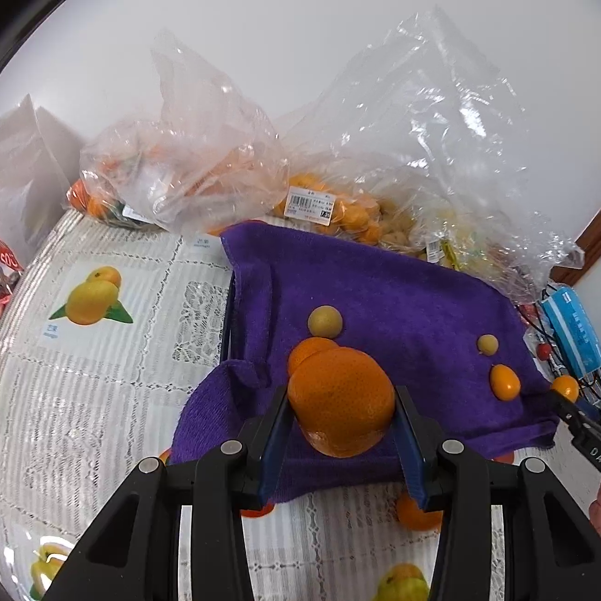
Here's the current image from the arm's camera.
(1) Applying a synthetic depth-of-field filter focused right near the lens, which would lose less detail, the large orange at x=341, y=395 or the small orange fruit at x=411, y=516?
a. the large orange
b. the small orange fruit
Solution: a.
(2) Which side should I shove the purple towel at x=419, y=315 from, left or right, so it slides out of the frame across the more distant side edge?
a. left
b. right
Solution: b.
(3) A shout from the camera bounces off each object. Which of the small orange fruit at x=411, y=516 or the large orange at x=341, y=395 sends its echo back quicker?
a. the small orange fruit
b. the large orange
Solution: b.
